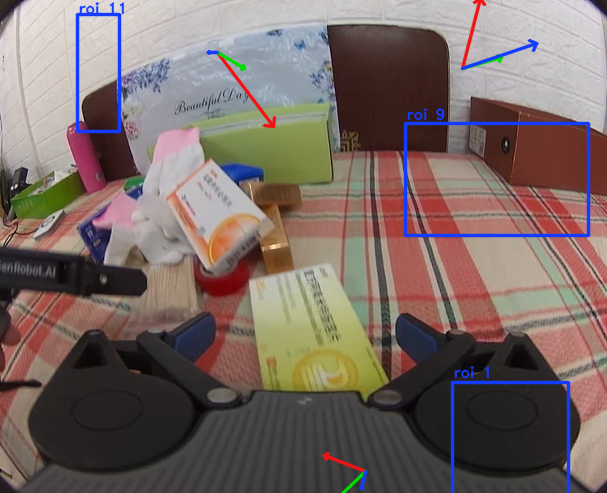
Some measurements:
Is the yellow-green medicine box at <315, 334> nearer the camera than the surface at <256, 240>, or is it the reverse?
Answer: The yellow-green medicine box at <315, 334>
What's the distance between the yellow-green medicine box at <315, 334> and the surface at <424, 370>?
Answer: Roughly 105mm
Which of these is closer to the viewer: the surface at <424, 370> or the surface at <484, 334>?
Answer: The surface at <424, 370>
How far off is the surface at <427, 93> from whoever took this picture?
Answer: Roughly 412mm
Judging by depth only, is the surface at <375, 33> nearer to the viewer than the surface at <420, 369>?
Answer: No
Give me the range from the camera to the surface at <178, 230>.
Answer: Roughly 282mm
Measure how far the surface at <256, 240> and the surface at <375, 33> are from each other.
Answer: Roughly 417mm
